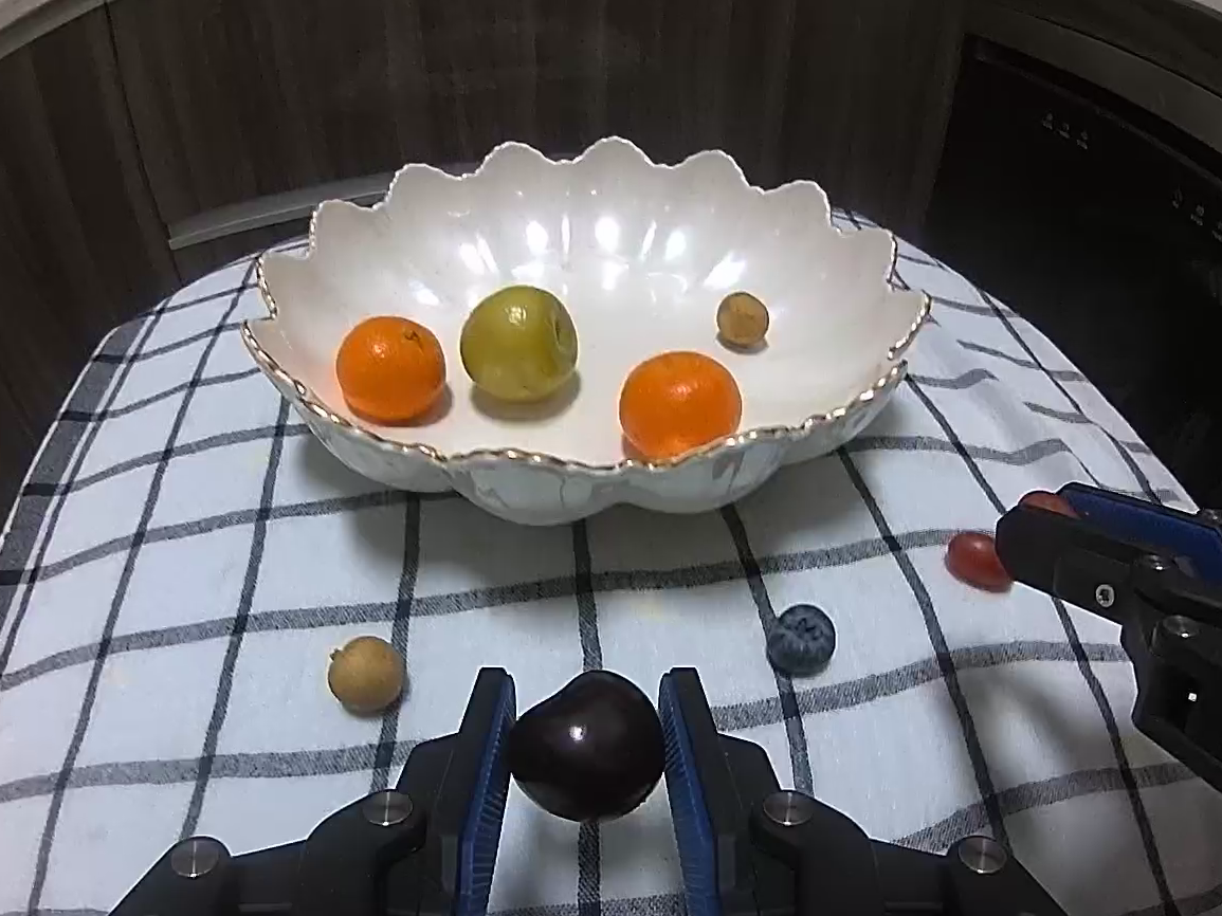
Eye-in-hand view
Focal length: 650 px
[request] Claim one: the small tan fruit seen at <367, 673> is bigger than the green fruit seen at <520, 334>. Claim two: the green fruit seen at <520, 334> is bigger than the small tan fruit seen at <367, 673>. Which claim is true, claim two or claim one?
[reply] Claim two.
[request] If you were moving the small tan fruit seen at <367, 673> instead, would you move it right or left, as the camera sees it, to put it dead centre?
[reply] Right.
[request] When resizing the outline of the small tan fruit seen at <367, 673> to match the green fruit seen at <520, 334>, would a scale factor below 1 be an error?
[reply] Yes.
